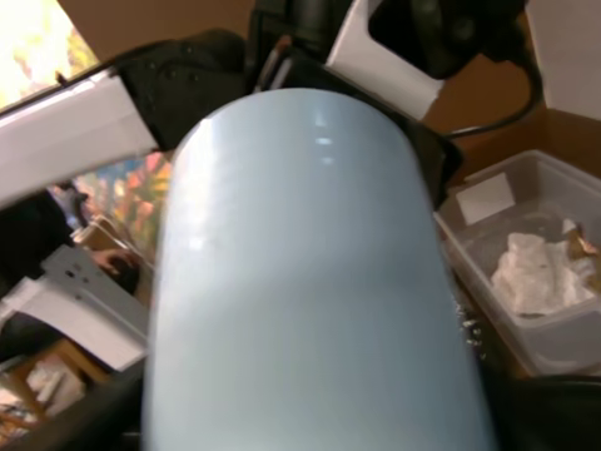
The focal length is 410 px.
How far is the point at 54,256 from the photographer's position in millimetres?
374

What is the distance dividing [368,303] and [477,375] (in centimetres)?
3.1

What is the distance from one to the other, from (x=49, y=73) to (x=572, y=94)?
8.533 feet

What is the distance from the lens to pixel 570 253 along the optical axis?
0.513 meters

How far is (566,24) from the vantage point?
2.452 ft

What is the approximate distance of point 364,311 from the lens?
2.82 inches

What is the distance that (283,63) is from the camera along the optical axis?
16.3 cm

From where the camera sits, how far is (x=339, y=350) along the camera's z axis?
0.068 m

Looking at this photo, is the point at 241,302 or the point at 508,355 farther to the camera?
the point at 508,355

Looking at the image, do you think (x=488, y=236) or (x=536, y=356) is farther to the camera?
(x=488, y=236)

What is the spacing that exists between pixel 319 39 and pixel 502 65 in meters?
0.829

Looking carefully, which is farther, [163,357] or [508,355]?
[508,355]

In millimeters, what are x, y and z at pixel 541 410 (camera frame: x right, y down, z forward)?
(43, 33, 71)

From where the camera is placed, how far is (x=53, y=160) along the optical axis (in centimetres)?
29.3

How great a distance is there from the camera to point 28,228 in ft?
1.184

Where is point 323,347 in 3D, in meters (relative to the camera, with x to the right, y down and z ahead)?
(0.004, 0.021, 0.069)

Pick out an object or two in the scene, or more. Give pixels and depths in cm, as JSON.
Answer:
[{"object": "cup", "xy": [309, 276], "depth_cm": 7.5}, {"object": "tissue", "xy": [531, 272], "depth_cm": 50.6}]

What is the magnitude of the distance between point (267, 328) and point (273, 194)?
0.094ft
